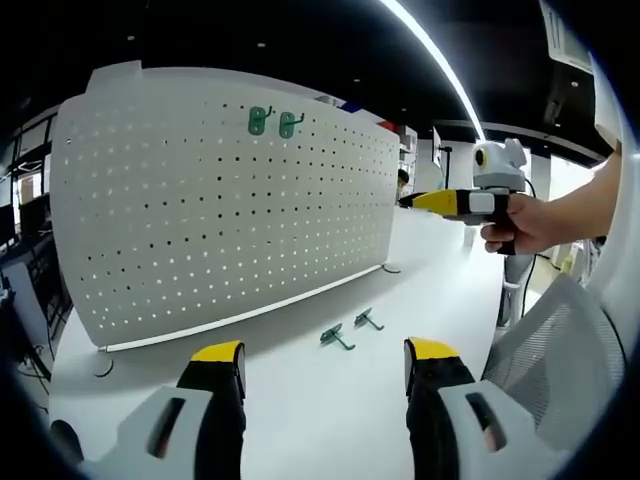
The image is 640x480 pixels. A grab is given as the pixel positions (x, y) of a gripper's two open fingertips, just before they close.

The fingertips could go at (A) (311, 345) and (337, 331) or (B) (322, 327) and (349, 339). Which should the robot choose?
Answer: B

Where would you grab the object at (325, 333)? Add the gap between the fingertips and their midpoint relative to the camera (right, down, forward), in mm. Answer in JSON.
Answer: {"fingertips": [[315, 339], [347, 333]], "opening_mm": 53, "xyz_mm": [14, 142, 306]}

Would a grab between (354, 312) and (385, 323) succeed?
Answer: Yes

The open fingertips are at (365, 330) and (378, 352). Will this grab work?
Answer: No

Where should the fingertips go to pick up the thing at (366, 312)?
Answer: [[349, 318], [379, 323]]

